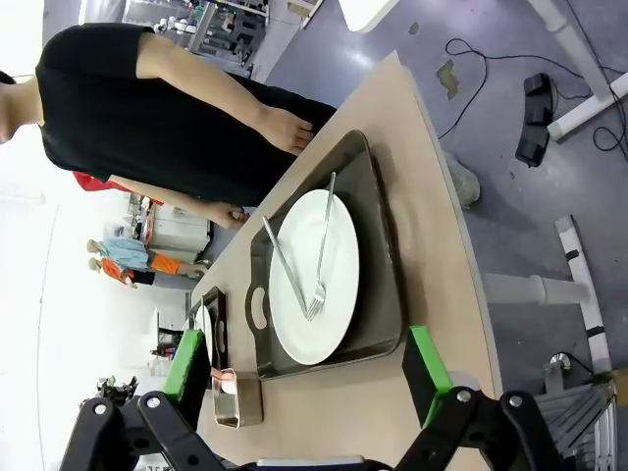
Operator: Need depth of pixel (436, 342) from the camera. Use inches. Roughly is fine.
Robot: approx. 13 in
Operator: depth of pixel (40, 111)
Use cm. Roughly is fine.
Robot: approx. 56 cm
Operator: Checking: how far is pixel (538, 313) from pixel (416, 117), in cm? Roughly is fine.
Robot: approx. 92 cm
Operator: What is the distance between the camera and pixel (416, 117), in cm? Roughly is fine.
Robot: approx. 39 cm
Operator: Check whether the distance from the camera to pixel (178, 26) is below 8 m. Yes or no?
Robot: yes
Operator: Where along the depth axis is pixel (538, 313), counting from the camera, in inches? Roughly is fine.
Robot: approx. 38 in
